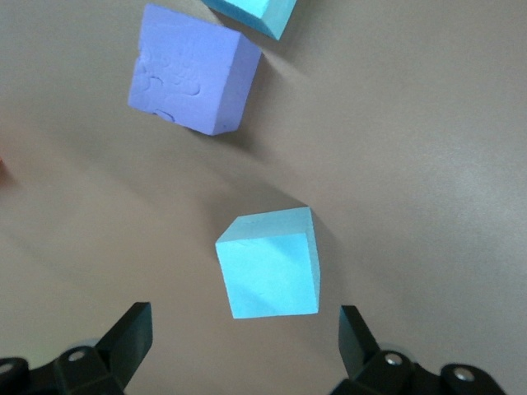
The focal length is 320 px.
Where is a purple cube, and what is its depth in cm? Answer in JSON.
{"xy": [196, 65], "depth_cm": 18.4}
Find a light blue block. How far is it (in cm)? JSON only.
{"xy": [268, 255], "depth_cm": 20.7}
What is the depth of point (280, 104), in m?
0.238
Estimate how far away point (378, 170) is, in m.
0.238
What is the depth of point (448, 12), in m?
0.204
